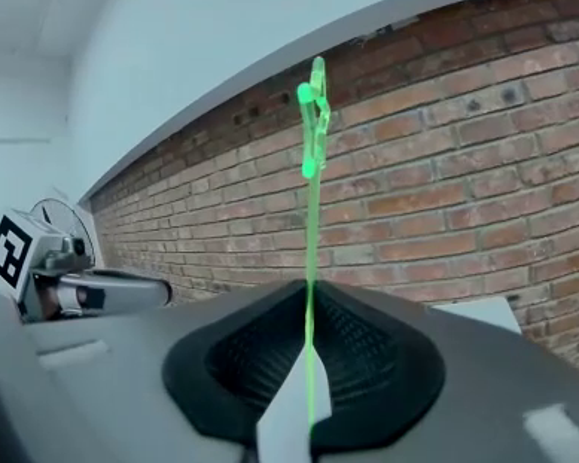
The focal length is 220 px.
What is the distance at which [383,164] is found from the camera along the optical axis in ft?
1.567

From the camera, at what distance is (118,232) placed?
1561mm

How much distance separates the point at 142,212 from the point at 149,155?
35.5cm

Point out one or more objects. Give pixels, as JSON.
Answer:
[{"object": "stick", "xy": [311, 243]}]

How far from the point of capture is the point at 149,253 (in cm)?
127.6

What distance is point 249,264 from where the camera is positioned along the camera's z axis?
809 mm

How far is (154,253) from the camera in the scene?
4.045ft

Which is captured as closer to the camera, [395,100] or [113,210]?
[395,100]

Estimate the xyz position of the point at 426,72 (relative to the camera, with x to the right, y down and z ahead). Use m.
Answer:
(0.304, -0.338, 0.356)

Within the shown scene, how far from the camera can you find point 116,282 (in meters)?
0.194

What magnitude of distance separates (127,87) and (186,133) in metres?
0.422

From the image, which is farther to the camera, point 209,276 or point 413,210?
point 209,276

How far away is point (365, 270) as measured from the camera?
584 millimetres

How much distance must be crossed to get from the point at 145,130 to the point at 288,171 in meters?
0.616

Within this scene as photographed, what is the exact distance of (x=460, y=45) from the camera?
294 millimetres

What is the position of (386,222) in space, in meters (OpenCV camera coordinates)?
(0.233, -0.015, 0.518)

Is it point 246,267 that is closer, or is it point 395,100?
point 395,100

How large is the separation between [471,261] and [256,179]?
24.69 inches
